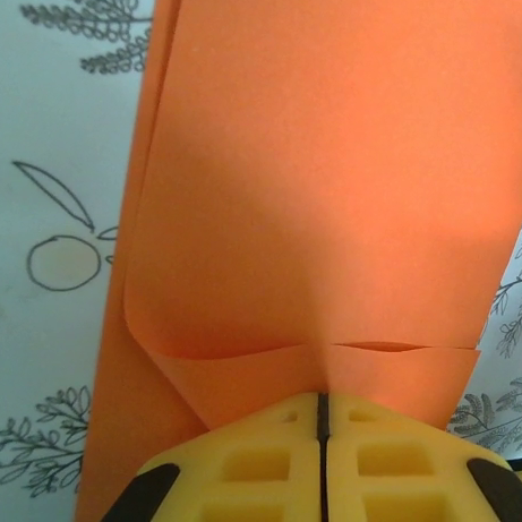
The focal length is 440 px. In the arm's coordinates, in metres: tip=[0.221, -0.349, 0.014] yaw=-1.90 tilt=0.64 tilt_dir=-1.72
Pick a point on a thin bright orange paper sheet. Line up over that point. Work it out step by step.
Thin bright orange paper sheet: at (344, 136)
Spot straight below the gripper: (318, 408)
Error right in the picture ≈ 0.006 m
Error up in the picture ≈ 0.056 m
Picture right, in the arm's axes = (cos(yaw), sin(yaw)) = (cos(-1.90), sin(-1.90)) = (-0.323, -0.946)
Picture up, in the arm's axes = (-sin(yaw), cos(yaw)) = (0.946, -0.323)
Move = error right × picture right + error up × picture up = 0.006 × (-0.323, -0.946) + 0.056 × (0.946, -0.323) = (0.051, -0.024) m
Target = tip + move = (0.221, -0.349) + (0.051, -0.024) = (0.272, -0.373) m
Length of the move = √(0.051² + (-0.024)²) = 0.056 m
Lined up already (within 0.02 m)? 0.056 ≥ 0.02, so no
